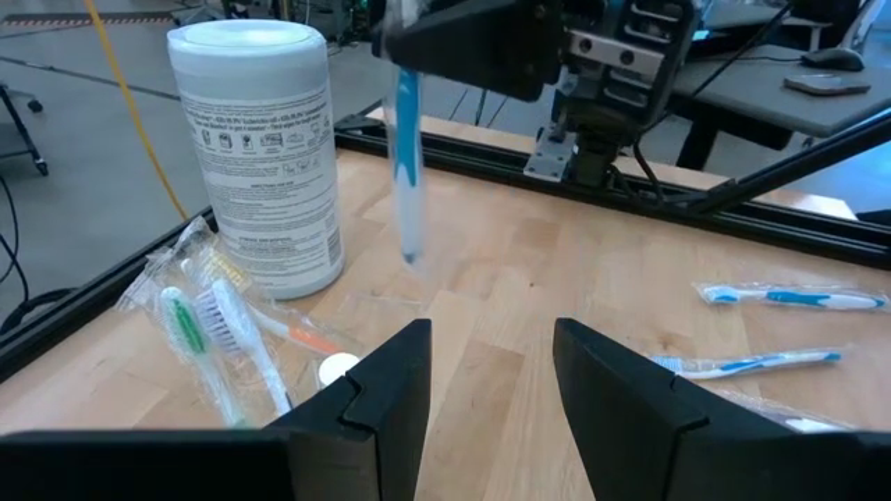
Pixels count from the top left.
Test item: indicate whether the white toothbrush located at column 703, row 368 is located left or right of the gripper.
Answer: right
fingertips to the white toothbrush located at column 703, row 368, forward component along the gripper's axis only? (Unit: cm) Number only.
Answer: 22.3
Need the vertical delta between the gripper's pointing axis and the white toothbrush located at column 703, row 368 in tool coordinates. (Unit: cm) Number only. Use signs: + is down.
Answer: 16.1
